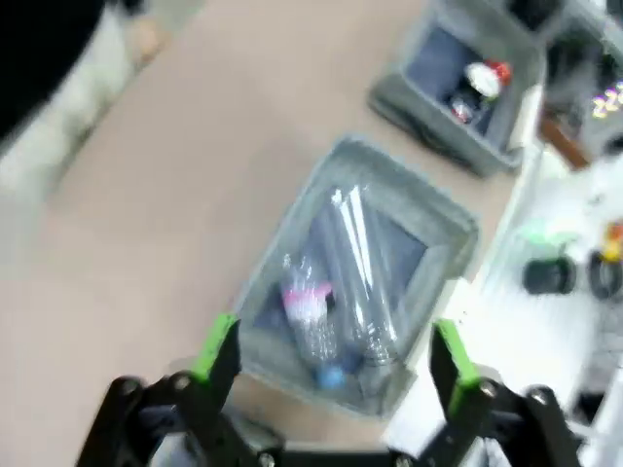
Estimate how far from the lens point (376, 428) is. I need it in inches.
17.6 in
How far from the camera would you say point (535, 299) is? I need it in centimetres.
66.2 cm
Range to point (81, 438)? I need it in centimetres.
37.4 cm
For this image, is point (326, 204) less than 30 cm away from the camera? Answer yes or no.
no
